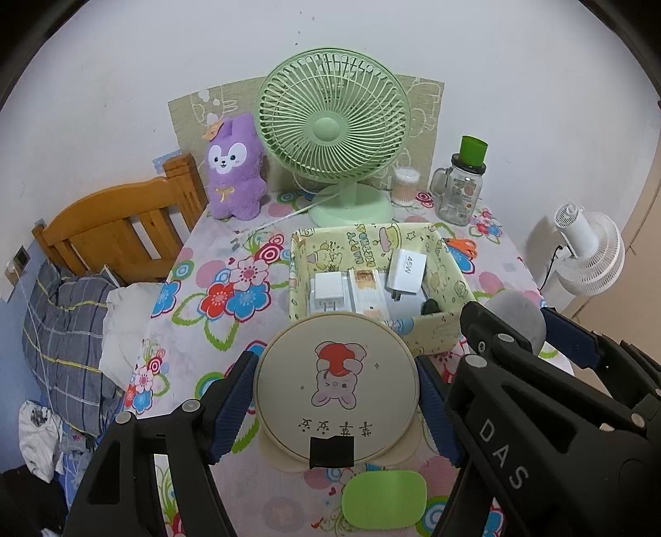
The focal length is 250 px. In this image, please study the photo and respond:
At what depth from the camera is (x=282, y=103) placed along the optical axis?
0.251 metres

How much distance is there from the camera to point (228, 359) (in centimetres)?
31.3

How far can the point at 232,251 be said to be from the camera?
0.446m

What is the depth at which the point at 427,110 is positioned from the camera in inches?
16.42

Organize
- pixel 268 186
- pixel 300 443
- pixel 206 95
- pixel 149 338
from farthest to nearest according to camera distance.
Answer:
pixel 268 186, pixel 206 95, pixel 149 338, pixel 300 443

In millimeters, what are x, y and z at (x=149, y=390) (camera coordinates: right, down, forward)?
(-265, 146, 274)

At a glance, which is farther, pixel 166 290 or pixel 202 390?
pixel 166 290

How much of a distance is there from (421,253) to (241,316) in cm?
28.0

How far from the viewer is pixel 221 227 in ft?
1.619

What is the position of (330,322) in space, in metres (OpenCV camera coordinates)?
(-0.001, 0.016, 0.120)

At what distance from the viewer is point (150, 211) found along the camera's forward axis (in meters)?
0.541

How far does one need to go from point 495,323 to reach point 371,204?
431 millimetres

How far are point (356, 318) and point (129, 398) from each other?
14.76 inches

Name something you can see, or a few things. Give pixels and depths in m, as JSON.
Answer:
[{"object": "round cream case", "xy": [336, 386], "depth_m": 0.103}]

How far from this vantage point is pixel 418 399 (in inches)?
3.83

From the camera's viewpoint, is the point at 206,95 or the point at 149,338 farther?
the point at 206,95

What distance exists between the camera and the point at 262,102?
26.6 centimetres

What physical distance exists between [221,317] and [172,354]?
9.7 centimetres
